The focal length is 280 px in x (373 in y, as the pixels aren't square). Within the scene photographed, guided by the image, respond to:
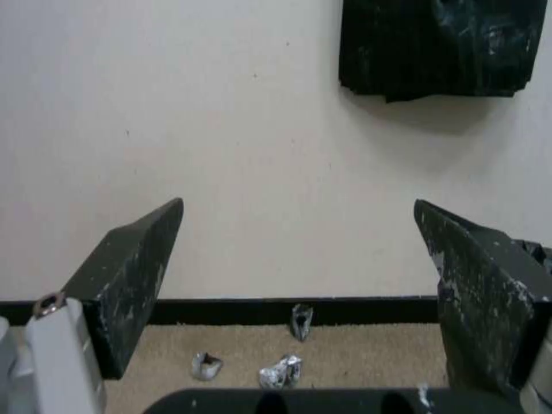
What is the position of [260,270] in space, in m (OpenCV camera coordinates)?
(-0.036, 0.104, 0.646)

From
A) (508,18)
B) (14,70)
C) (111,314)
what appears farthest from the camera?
(14,70)

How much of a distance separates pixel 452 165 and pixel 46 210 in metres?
0.864

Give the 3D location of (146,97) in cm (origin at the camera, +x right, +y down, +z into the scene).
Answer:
(-24.9, -16.2, 53.8)

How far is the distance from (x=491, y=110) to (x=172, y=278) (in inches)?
27.94

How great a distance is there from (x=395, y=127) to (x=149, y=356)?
633mm

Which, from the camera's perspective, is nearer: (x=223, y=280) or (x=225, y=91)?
(x=225, y=91)

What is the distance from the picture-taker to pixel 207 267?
647mm

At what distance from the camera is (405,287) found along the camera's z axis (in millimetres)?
648

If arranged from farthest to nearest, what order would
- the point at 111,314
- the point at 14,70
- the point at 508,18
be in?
the point at 14,70, the point at 508,18, the point at 111,314

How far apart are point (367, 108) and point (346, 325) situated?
37.3cm

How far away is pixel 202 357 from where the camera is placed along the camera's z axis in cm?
59.9

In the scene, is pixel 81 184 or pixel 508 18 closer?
pixel 508 18

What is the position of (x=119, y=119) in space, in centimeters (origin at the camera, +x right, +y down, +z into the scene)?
(-30.9, -13.3, 55.2)

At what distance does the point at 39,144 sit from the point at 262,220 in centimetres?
47.3

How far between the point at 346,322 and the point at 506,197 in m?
0.389

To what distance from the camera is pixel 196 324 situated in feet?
2.237

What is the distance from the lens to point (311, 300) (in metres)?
0.663

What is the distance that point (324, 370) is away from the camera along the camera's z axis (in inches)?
22.58

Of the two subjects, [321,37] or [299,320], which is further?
[299,320]

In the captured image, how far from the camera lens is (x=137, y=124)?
0.553 metres

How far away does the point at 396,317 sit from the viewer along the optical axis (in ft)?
2.173

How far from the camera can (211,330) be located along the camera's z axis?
671 millimetres
